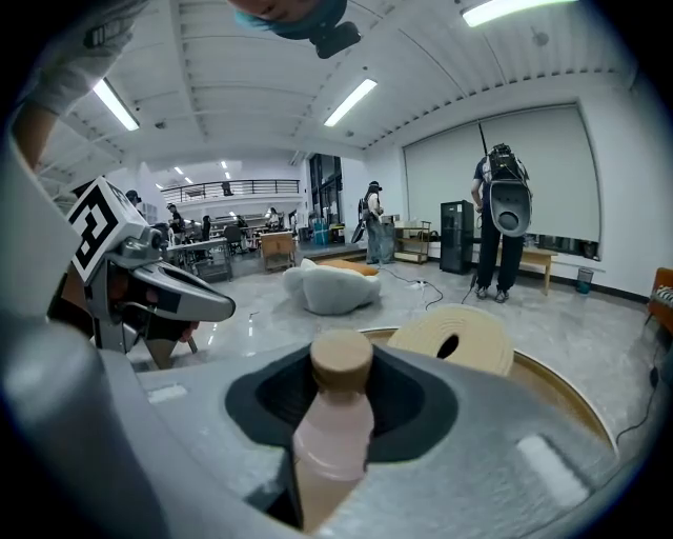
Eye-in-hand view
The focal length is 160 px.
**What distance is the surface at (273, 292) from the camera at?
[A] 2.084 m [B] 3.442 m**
[A]

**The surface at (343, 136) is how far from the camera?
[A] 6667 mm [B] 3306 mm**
[B]

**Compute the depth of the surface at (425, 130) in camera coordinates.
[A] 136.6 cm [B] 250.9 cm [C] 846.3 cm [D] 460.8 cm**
[B]

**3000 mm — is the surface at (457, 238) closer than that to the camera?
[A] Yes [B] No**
[A]

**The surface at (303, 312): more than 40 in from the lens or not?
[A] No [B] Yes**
[B]

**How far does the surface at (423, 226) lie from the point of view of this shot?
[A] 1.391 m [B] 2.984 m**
[B]

